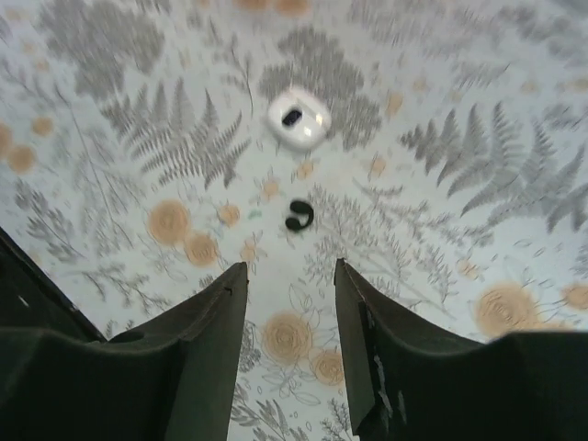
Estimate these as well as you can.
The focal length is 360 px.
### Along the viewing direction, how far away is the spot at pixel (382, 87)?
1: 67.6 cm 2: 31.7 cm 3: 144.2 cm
2

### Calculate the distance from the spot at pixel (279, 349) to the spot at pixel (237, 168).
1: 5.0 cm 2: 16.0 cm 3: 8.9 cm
2

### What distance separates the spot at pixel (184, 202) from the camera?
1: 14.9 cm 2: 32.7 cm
2

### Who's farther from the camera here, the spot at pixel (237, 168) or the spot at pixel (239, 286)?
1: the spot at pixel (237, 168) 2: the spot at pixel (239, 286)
1

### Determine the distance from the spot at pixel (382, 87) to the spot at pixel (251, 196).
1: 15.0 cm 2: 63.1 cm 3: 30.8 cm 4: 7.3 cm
1

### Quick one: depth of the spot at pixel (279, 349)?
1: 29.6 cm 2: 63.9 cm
1

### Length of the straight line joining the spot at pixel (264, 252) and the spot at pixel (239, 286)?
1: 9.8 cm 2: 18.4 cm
2

